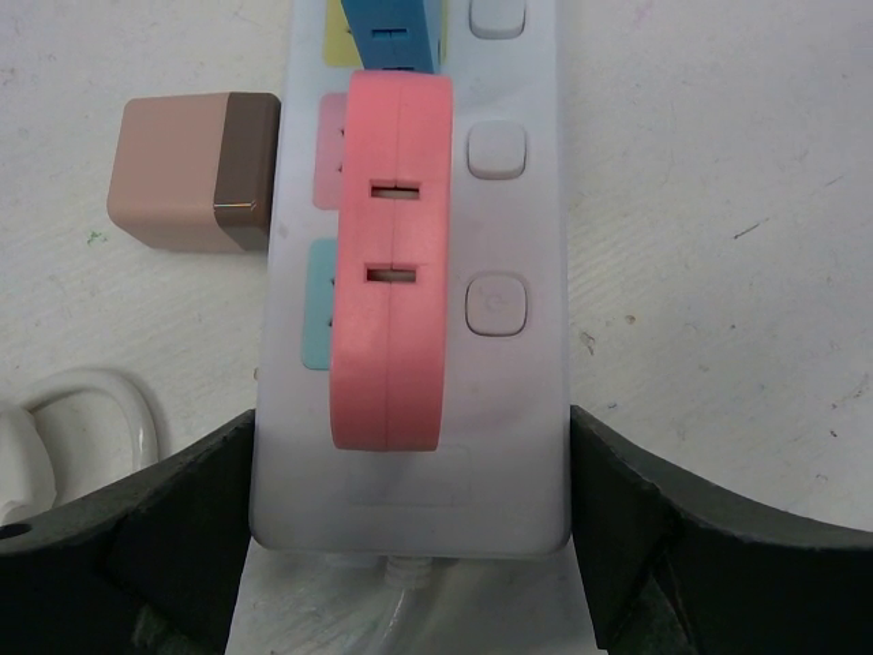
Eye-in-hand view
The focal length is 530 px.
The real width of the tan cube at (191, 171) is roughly 4.5 cm.
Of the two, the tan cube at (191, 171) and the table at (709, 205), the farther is the table.
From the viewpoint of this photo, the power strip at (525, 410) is 12.5 cm away.
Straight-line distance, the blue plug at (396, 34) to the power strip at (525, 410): 9.1 cm.
